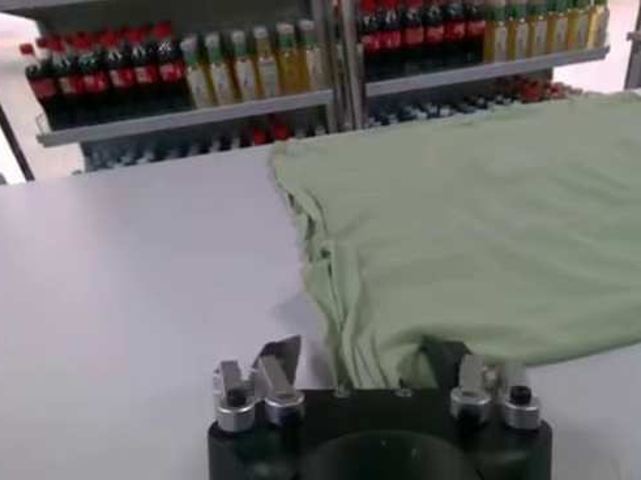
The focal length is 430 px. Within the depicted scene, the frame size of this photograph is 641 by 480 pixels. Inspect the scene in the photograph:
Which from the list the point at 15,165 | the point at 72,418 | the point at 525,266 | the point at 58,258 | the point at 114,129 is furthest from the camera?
the point at 15,165

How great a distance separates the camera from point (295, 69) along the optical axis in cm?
120.9

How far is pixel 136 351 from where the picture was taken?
0.26 metres

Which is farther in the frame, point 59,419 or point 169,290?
point 169,290

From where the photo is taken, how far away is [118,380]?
240 mm

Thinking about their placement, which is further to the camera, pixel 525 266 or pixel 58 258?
pixel 58 258

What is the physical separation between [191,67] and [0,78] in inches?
43.14

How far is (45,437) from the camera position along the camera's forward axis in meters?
0.22

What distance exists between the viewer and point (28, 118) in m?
1.76

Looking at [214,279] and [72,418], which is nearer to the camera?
[72,418]

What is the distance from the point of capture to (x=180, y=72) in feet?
3.79

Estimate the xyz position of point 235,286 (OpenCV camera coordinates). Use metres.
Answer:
(-0.058, 0.032, 0.301)

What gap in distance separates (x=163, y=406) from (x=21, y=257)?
0.781 ft

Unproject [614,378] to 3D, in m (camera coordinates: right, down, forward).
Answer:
(0.142, 0.067, 0.199)

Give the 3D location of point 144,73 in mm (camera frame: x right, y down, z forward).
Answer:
(-459, -434, 1147)

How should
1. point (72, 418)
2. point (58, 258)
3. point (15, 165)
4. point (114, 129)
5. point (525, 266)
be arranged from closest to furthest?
point (72, 418)
point (525, 266)
point (58, 258)
point (114, 129)
point (15, 165)

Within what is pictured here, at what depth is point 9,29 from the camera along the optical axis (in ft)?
5.15

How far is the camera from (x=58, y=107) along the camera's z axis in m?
1.17

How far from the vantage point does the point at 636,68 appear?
1317mm

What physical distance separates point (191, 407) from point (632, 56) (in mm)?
1665

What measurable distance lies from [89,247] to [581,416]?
0.37 meters

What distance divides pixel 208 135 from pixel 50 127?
412mm

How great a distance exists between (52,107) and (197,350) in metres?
1.19
